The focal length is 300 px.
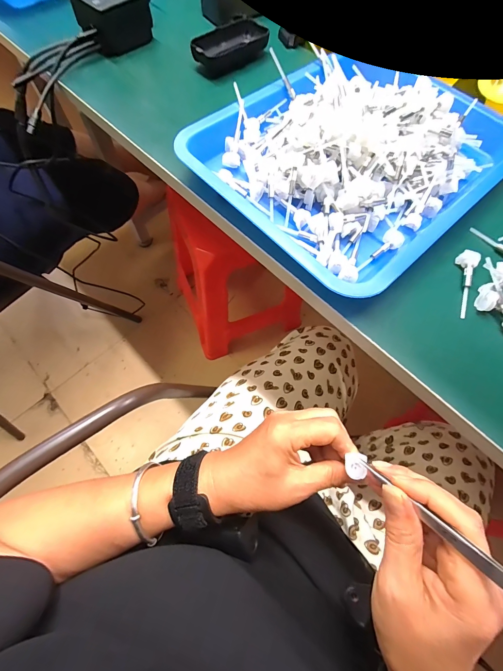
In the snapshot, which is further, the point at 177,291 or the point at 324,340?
the point at 177,291

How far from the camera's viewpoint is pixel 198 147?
1.033 ft

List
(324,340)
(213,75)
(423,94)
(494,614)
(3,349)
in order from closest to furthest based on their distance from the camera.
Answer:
(494,614) < (423,94) < (213,75) < (324,340) < (3,349)

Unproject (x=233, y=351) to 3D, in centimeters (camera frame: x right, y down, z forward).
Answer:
(-6.0, 5.3, 100.7)

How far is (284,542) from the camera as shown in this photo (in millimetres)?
298

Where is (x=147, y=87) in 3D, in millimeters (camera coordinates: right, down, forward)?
(-139, -332, 401)

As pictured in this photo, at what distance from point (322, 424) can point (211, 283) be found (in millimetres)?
520

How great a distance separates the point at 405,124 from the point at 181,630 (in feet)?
1.519

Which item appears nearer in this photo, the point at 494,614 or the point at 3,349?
the point at 494,614

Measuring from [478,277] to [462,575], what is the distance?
246 millimetres

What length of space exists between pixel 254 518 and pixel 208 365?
754 mm

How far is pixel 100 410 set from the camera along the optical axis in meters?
0.355

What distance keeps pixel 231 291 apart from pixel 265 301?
0.492 ft

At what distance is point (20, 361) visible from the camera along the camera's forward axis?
3.308ft

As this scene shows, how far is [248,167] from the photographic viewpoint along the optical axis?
318 mm

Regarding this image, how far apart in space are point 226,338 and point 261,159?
63.8 cm

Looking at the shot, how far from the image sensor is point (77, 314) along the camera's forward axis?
3.445 ft

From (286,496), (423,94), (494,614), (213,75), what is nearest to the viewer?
(494,614)

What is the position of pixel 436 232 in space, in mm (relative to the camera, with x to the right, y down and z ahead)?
(166, -92, 269)

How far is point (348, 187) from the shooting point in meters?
0.283

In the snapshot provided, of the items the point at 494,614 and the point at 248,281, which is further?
the point at 248,281

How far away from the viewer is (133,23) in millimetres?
407

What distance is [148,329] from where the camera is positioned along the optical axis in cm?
107.5
